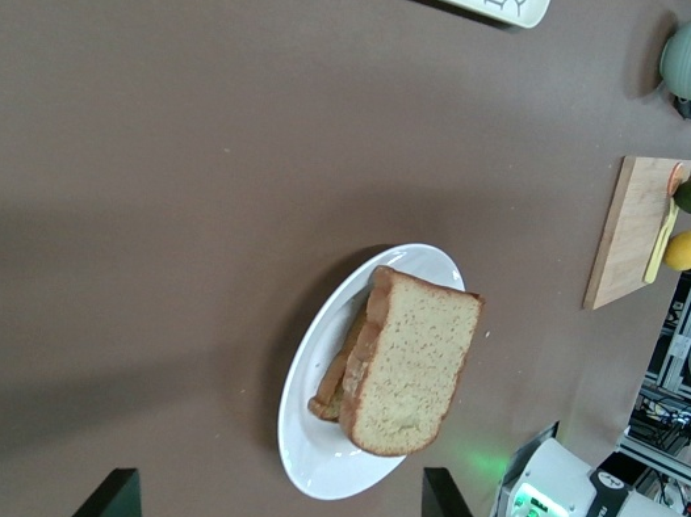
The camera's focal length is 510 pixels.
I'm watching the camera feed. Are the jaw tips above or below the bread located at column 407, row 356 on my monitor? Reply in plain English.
The jaw tips appear below the bread located at column 407, row 356 in the photo.
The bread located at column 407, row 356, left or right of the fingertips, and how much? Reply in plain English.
The lateral shift required before the jaws line up with the bread located at column 407, row 356 is 7.9 centimeters to the right.
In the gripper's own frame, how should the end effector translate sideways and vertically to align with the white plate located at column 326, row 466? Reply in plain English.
In the end effector's frame, pointing the fingers straight at the white plate located at column 326, row 466 calls for a shift of 2.0 centimeters to the right and 10.7 centimeters down.
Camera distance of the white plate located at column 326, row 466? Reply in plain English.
The white plate located at column 326, row 466 is at a depth of 42.0 centimeters.
